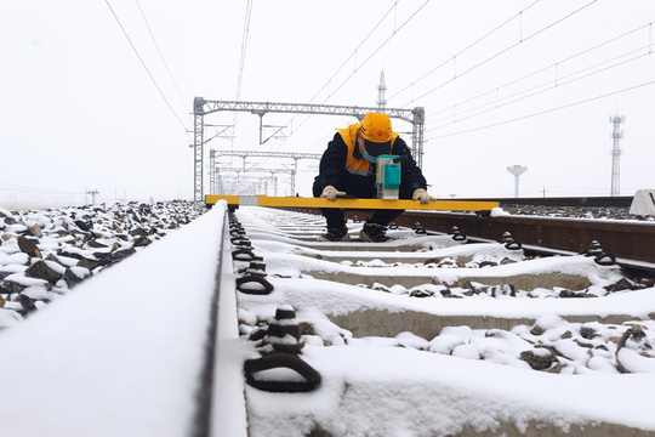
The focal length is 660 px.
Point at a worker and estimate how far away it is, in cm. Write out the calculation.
Pixel: (362, 175)
Edge pixels: (347, 239), (382, 114)
Size in the image = sqrt((382 - 347)**2 + (239 - 114)**2) = 130 px
True size ~ 80.4 cm
Distance = focal length * true size / size in the image = 660 * 80.4 / 130 = 408.2 cm
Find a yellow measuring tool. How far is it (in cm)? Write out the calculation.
Pixel: (348, 204)
Edge pixels: (205, 199), (496, 206)
Size in the image = sqrt((496 - 205)**2 + (206 - 199)**2) = 291 px
True size ~ 165.2 cm
Distance = focal length * true size / size in the image = 660 * 165.2 / 291 = 374.7 cm
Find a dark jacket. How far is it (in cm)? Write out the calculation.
Pixel: (360, 181)
Edge pixels: (319, 169), (422, 175)
Size in the image = sqrt((422 - 319)**2 + (175 - 169)**2) = 103 px
True size ~ 64.3 cm
Distance = focal length * true size / size in the image = 660 * 64.3 / 103 = 412.0 cm
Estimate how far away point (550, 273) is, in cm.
270.2
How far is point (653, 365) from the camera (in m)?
1.906
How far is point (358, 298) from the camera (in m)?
2.141
